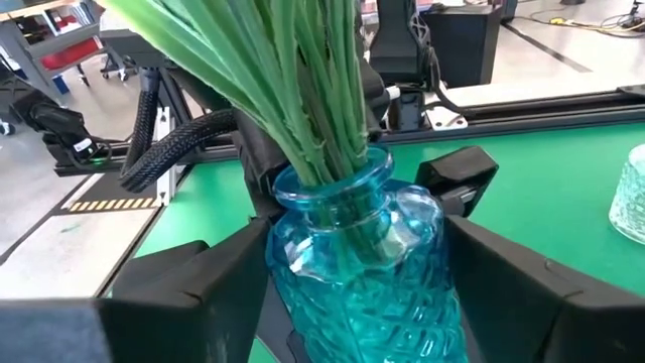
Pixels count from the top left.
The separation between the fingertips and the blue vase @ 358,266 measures 2.4 centimeters.
